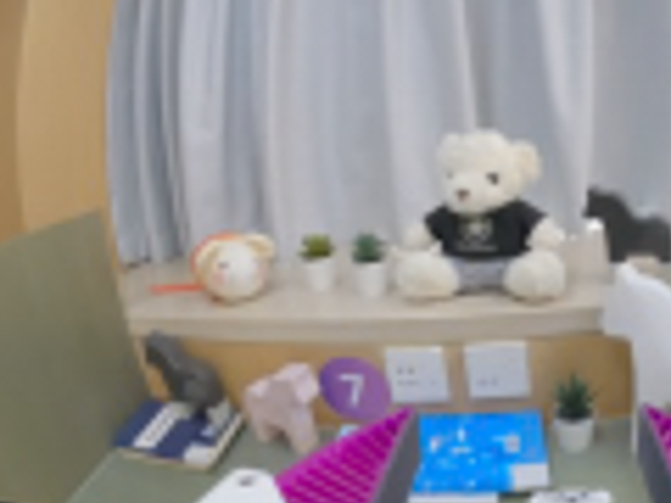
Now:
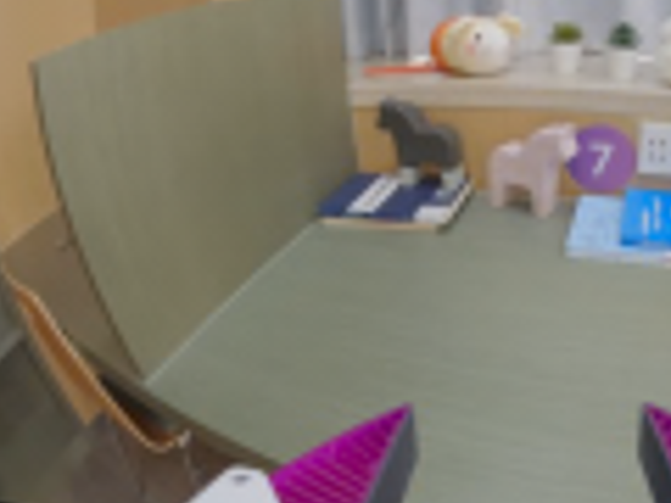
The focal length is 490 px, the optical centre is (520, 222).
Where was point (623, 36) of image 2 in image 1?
[366, 250]
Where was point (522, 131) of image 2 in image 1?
[271, 367]
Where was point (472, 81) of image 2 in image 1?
[227, 310]
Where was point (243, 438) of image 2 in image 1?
out of view
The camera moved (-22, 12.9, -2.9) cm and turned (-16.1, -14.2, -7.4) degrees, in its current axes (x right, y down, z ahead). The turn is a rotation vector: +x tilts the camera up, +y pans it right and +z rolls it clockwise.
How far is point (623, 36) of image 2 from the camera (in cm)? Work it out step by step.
Match in image 1: (366, 250)
Lens distortion: too large to triangulate
Estimated depth: about 78.2 cm
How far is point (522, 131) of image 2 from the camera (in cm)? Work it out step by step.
Match in image 1: (271, 367)
Lens distortion: too large to triangulate
Estimated depth: about 80.4 cm
